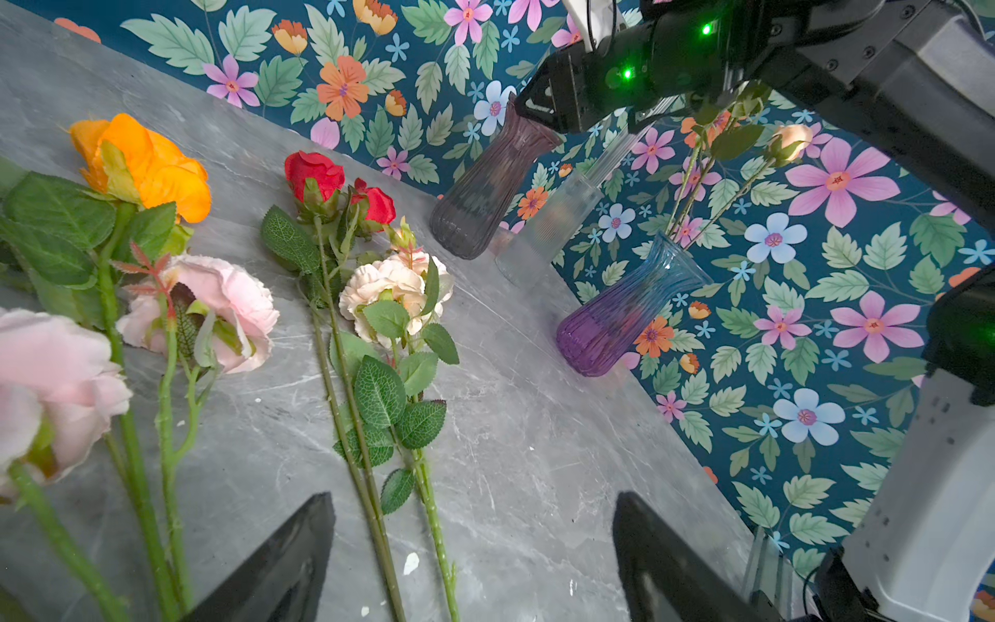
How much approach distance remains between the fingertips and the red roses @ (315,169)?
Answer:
11.5 in
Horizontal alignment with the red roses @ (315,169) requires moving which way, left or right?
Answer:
left
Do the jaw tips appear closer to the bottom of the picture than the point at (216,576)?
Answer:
no
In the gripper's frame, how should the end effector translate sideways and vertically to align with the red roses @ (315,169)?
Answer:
left 5.9 in, up 2.2 in
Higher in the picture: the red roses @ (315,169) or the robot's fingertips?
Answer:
the red roses @ (315,169)
